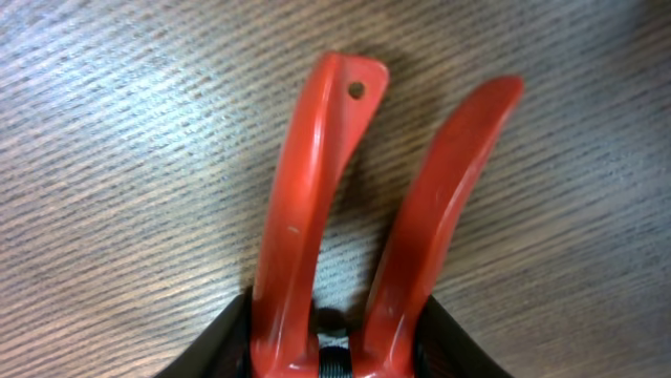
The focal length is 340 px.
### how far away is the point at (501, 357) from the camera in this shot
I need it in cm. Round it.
11 centimeters

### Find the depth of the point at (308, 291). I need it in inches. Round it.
3 inches

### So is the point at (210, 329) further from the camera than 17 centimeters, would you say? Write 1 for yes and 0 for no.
0

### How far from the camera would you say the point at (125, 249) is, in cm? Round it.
9 centimeters

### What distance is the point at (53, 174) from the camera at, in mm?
83 millimeters

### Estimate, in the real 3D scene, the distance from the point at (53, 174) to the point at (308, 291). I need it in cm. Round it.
7 centimeters

